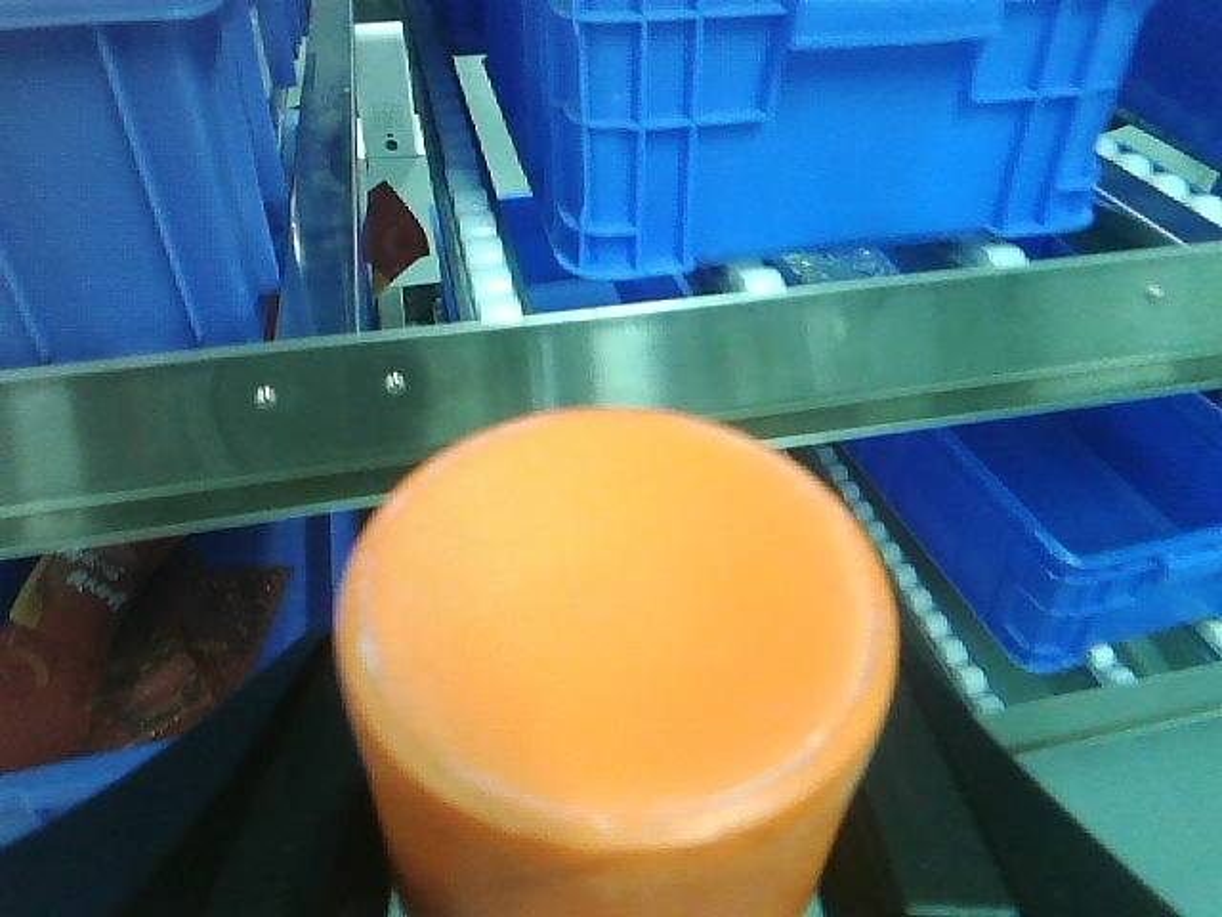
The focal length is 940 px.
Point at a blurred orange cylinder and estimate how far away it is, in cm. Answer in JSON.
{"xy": [615, 652], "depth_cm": 7.7}
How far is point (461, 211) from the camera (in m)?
0.554
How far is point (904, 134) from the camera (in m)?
0.504
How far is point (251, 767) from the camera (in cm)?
8.5
